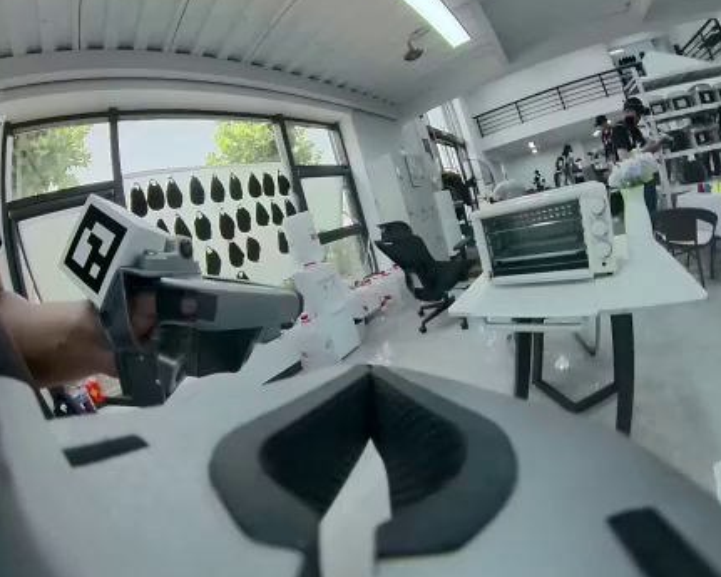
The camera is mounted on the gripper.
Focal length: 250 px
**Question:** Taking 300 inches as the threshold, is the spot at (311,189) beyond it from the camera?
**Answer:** No

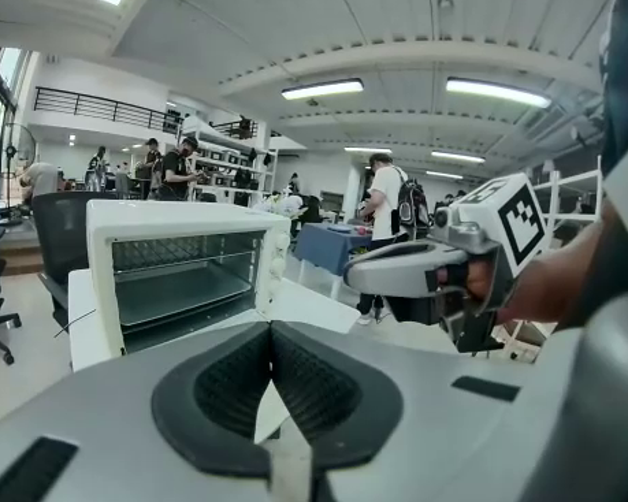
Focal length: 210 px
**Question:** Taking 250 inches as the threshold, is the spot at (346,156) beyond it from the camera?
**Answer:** No

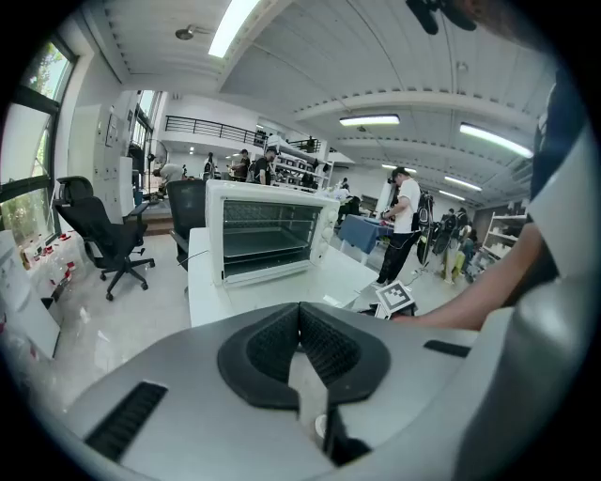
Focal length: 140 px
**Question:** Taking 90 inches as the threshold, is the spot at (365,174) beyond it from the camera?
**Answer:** Yes

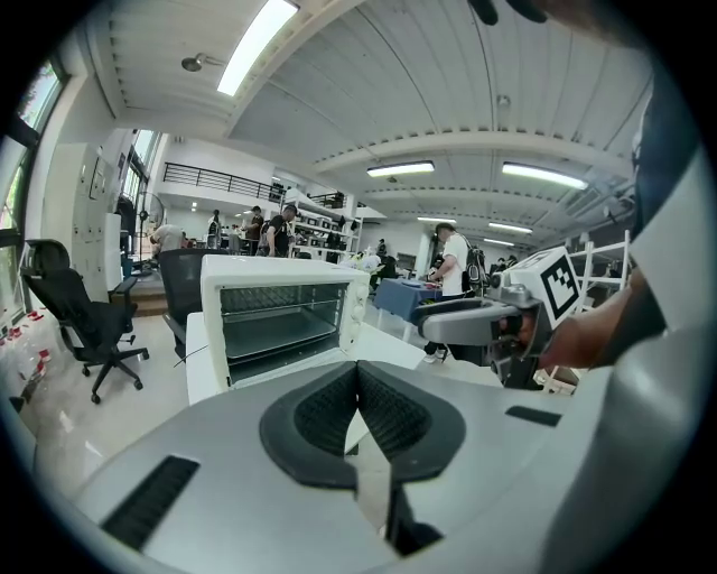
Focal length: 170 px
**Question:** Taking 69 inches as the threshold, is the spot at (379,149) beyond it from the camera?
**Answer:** Yes

